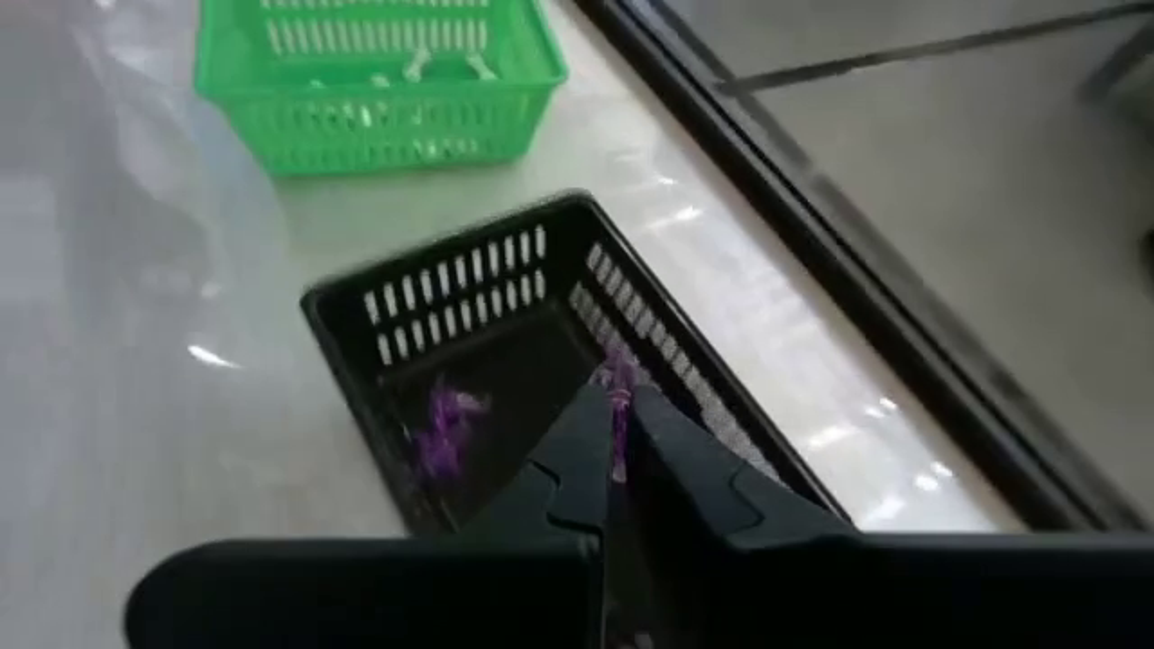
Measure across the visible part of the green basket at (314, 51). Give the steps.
True span ≈ 14.1 cm
Edge pixels: (197, 87), (554, 87)
Span in the image = 554 - 197 = 357 px
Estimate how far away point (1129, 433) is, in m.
1.367
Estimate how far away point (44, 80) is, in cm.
28.7
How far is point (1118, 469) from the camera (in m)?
1.305
